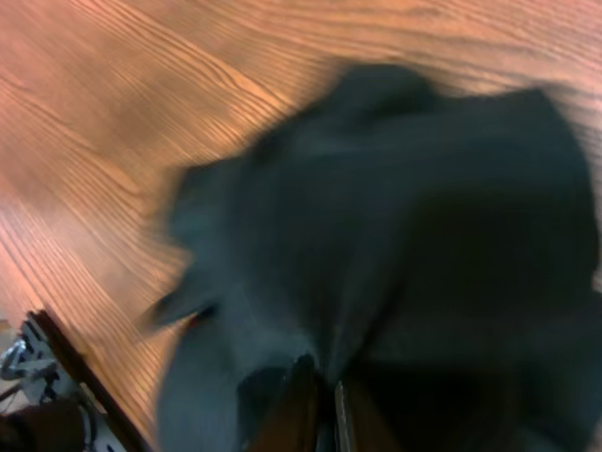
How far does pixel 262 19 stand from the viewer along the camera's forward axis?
0.43 m

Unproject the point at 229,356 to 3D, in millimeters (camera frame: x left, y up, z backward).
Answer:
(64, -118, -411)

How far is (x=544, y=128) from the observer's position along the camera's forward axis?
300 millimetres

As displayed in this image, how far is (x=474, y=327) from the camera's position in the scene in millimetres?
293

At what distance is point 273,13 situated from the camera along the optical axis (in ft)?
1.38

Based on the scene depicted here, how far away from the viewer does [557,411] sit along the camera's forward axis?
0.28m

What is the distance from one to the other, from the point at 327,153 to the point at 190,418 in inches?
10.93

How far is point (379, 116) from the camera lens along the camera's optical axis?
0.36 metres

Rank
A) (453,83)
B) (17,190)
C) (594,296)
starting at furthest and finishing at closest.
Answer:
(17,190), (453,83), (594,296)

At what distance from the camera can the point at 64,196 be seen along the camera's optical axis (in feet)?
1.84

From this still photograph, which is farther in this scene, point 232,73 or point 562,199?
point 232,73

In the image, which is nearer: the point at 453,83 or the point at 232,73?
the point at 453,83

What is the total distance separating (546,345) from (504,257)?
6.3 cm

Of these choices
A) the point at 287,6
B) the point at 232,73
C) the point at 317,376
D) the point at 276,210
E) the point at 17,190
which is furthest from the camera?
the point at 17,190

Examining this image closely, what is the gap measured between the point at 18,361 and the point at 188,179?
30.6cm

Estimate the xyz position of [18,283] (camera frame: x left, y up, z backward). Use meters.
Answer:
(0.365, -0.074, -0.598)

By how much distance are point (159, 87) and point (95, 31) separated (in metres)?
0.14

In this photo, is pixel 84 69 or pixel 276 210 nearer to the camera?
pixel 276 210

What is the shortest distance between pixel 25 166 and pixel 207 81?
317 millimetres

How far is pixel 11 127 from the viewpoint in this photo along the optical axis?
2.063ft

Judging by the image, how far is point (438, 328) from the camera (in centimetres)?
29.8

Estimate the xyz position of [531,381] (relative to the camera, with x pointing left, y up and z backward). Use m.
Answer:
(-0.152, -0.102, -0.286)

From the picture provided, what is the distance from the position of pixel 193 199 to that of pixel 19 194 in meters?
0.31
